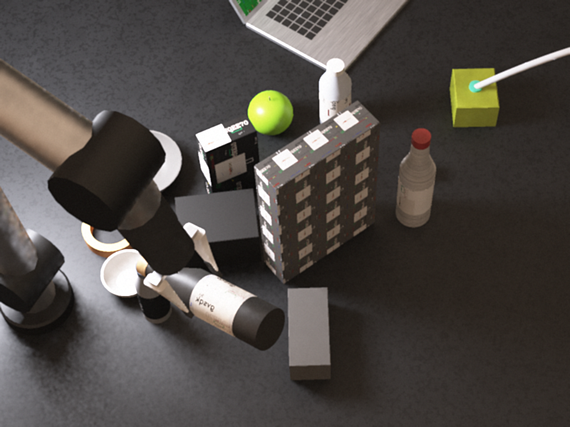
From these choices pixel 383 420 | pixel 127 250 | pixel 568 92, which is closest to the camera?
pixel 383 420

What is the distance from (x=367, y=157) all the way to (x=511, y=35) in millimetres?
570

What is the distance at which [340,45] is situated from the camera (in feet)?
7.163

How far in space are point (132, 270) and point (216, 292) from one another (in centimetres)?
49.1

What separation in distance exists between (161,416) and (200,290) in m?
0.393

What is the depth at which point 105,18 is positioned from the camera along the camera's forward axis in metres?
2.258

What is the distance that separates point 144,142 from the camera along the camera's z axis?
1.268 meters

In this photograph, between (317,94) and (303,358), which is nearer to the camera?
(303,358)

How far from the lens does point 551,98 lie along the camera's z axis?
2.114 m

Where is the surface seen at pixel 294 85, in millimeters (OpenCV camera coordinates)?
(18, -242, 2152)

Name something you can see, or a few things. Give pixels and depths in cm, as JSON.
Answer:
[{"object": "bottle", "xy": [225, 306], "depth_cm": 147.3}]

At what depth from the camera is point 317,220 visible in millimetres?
1839

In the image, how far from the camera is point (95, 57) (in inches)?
86.86

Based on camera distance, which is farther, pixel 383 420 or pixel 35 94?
pixel 383 420

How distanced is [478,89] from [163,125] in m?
0.582

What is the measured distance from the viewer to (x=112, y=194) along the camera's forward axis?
4.063 feet

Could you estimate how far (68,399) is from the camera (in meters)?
1.832

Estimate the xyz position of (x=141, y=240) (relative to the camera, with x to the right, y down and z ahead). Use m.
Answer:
(-0.170, 0.032, 1.349)
